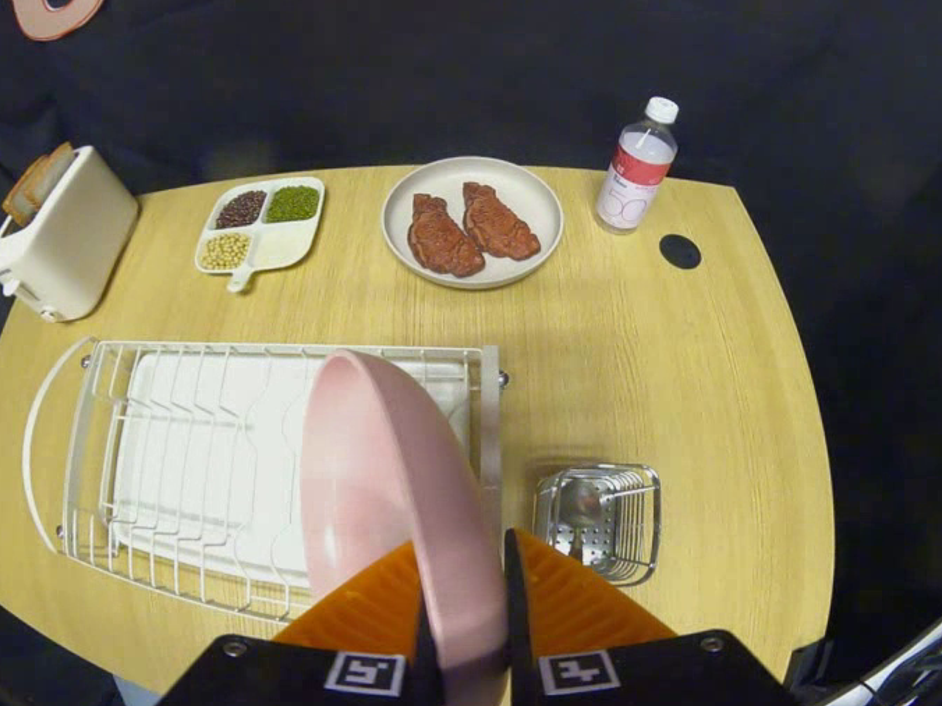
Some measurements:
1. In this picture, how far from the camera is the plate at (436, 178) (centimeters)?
Around 51.2 cm.
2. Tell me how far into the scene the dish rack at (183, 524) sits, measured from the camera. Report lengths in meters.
I'd estimate 0.332 m.
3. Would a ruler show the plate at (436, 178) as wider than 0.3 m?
no
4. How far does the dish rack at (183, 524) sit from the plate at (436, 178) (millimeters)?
It comes to 509 mm.
